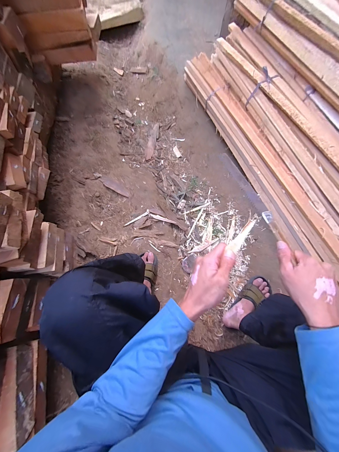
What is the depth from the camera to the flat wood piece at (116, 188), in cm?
91.9
